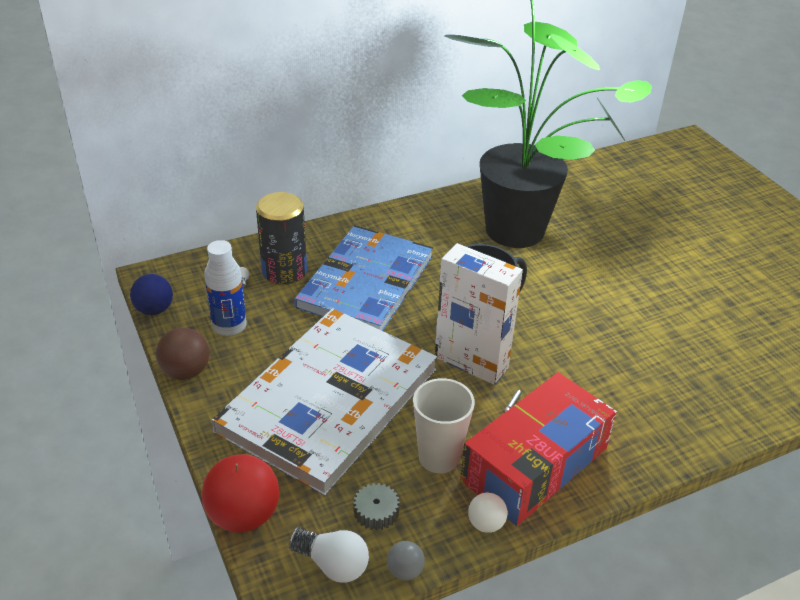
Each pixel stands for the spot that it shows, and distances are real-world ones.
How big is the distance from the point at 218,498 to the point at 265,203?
0.461 m

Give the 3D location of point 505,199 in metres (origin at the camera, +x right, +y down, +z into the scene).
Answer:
(0.154, -0.147, 1.338)

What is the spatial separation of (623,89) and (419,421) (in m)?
0.547

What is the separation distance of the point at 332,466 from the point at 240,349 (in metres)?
0.255

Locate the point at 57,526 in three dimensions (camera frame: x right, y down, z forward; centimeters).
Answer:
(-77.3, 51.1, 206.6)

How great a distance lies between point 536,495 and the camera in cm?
101.3

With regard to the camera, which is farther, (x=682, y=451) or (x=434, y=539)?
(x=682, y=451)

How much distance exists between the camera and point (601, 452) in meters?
1.101

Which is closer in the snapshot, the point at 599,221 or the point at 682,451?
the point at 682,451

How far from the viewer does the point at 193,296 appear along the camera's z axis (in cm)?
130.2

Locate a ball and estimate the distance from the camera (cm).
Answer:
[487, 512], 98.6 cm

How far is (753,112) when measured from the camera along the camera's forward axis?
360.1 centimetres

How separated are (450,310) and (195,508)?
1.015 m

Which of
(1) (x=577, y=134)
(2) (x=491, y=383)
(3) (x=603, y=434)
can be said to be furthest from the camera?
(1) (x=577, y=134)

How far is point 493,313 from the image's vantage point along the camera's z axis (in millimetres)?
1112

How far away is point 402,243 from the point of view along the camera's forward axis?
138.0 centimetres

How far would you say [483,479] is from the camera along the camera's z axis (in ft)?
3.364

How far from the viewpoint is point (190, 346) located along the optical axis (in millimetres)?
1139
